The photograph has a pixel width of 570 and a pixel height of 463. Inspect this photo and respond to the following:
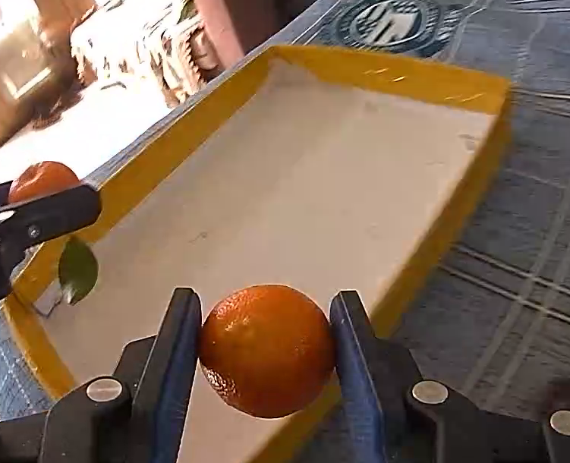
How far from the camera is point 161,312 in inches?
11.48

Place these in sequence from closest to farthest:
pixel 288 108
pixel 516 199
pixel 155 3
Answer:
pixel 516 199, pixel 288 108, pixel 155 3

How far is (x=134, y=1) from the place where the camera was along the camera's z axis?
225.7 centimetres

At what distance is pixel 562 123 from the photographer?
0.29 metres

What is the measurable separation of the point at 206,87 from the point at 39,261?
0.26 metres

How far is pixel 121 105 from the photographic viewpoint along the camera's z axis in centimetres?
231.9

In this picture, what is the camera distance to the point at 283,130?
1.236ft

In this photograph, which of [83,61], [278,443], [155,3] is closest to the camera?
[278,443]

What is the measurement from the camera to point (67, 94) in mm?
2778

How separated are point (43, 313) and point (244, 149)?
206mm

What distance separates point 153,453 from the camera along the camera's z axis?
0.232 feet

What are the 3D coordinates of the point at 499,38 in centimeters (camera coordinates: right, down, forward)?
(19.6, -16.8, 36.2)

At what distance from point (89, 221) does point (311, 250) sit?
0.14m

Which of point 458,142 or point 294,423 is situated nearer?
point 294,423

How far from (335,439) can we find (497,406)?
79mm

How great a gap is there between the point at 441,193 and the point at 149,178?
0.735 feet

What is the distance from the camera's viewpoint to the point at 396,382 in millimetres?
88

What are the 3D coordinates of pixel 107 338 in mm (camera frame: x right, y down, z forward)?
(-117, 73, 290)

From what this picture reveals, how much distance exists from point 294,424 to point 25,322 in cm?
20.7

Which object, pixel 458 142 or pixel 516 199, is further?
pixel 458 142

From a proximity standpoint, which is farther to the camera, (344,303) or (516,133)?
(516,133)

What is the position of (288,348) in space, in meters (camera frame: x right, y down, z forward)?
(0.001, 0.028, 0.108)

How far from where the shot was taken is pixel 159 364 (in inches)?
3.53
